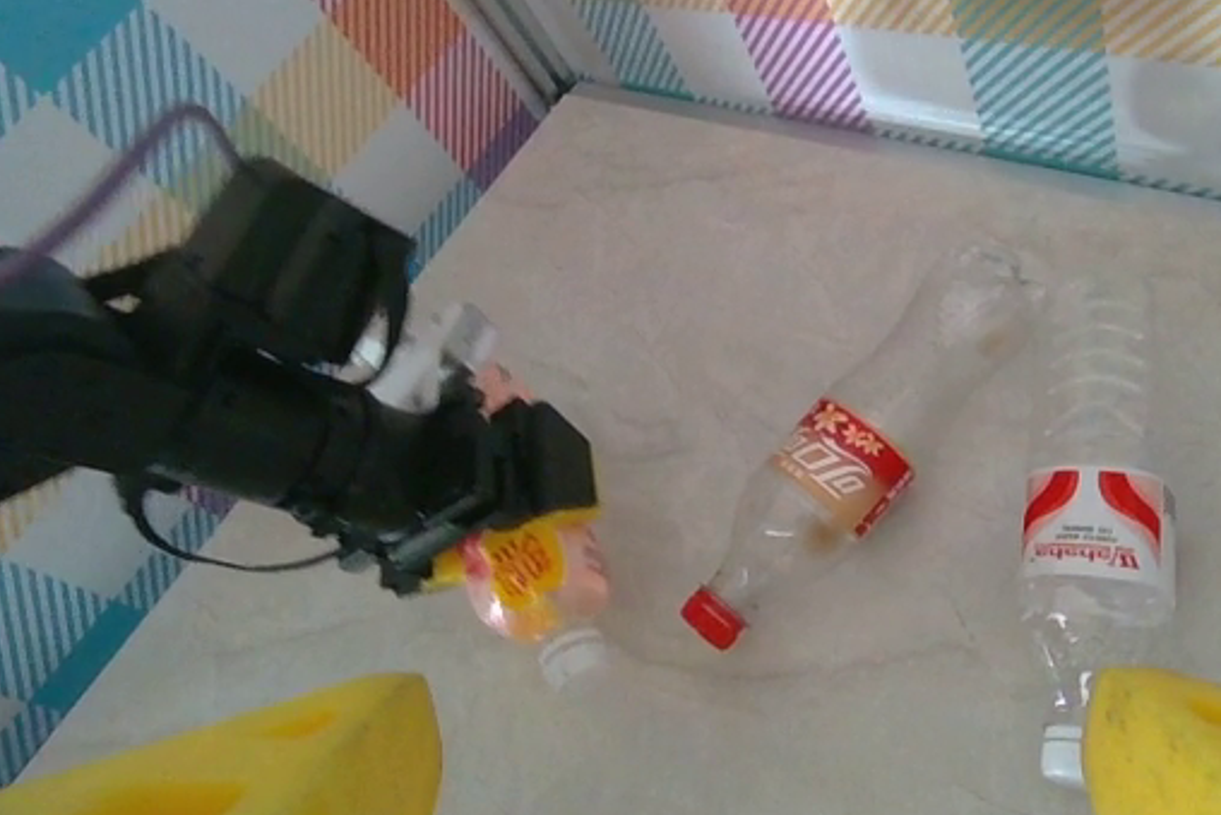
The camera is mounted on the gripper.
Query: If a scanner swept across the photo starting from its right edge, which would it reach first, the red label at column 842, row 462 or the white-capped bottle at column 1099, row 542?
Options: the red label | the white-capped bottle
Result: the white-capped bottle
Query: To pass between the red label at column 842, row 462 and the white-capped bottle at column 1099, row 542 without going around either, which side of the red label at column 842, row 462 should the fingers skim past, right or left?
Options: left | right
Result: right
